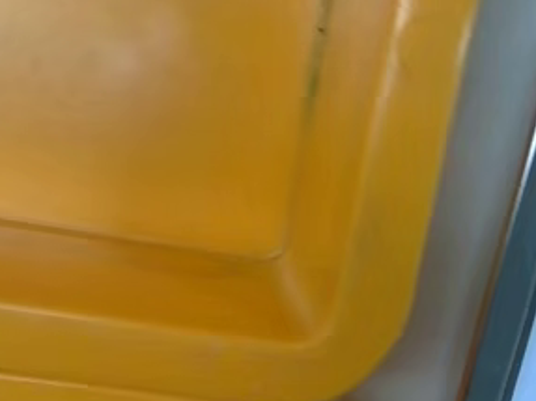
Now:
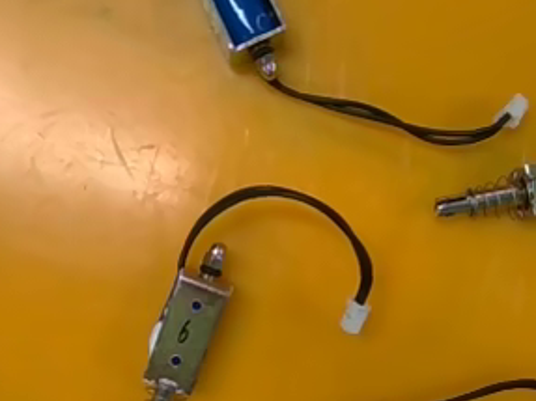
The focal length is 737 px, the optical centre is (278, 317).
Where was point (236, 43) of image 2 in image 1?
out of view
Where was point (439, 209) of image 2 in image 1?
out of view
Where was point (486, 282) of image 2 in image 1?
out of view
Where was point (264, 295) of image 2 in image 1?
out of view
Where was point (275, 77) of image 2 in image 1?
out of view
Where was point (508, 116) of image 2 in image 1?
out of view
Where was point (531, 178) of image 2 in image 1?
out of view
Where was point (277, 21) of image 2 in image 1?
out of view
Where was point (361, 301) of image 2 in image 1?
out of view
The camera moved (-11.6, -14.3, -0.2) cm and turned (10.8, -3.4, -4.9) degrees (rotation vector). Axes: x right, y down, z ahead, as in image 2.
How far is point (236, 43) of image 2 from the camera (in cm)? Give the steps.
Match in image 1: out of view, so can't triangulate
Depth ≈ 18.1 cm
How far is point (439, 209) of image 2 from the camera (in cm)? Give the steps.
Match in image 1: out of view, so can't triangulate
Depth ≈ 19.3 cm
